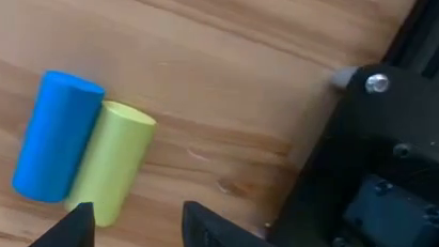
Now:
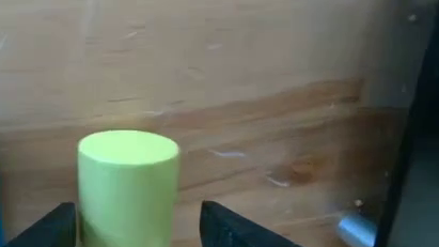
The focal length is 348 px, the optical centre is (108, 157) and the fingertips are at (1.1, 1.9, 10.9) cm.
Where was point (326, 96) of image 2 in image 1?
[267, 146]
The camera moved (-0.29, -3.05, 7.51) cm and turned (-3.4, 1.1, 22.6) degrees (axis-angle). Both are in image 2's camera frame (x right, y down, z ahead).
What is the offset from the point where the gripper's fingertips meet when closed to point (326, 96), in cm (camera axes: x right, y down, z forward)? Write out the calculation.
Same point in image 1: (267, 146)
Lens distortion: small
Corrected for the turn = (267, 146) rotated by (3.4, -1.1, -22.6) degrees = (240, 67)
Disparity in x = 240 - 326 = -86 px
Pixels from centre = 240 - 108 = 132 px
Depth = (focal length · move right - pixels from centre · move ahead) / disparity = (348 · (-0.29) - 132 · 7.51) / (-86) = (-100.92 - 991.32) / (-86) = -1092.24 / (-86) = 12.7 cm
Right of the camera = (x - centre x) · depth / focal length = (326 - 108) · 12.7 / 348 = 8.0 cm
Down from the camera = (y - centre y) · depth / focal length = (96 - 157) · 12.7 / 348 = -2.2 cm
Offset = (right, down, depth) - fingertips = (8.0, -2.2, 12.7) - (1.1, 1.9, 10.9) = (6.9, -4.1, 1.8) cm
Would the fingertips close on that exact spot? no
